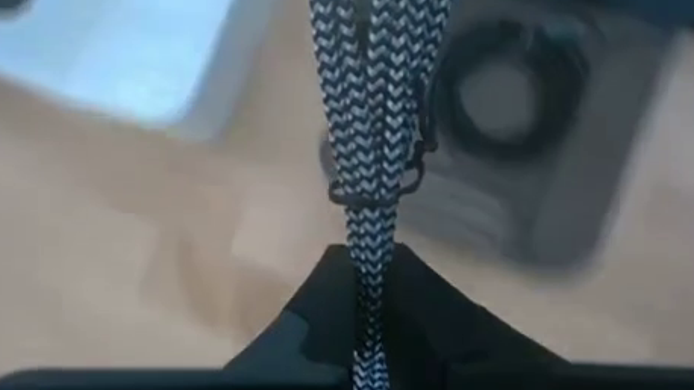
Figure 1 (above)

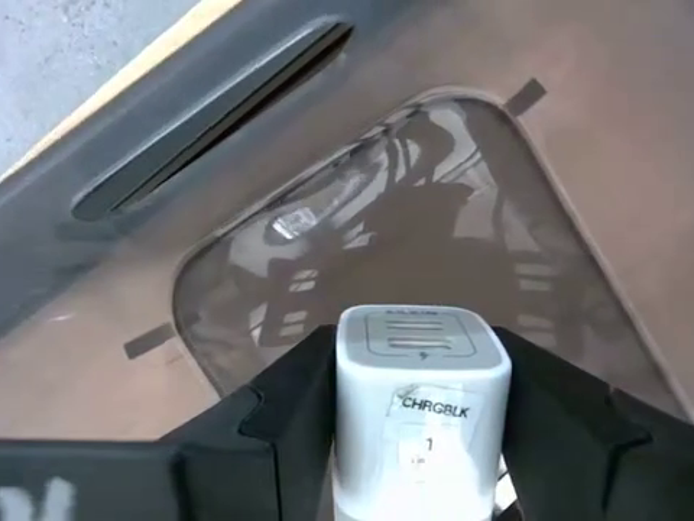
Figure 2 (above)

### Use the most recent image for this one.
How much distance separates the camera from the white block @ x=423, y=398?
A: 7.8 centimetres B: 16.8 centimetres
A

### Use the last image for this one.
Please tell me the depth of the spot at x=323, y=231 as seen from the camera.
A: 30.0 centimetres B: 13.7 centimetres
B

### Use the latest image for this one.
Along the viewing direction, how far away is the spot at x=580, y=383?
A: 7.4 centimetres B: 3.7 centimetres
A

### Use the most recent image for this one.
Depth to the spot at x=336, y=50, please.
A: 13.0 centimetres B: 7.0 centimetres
A

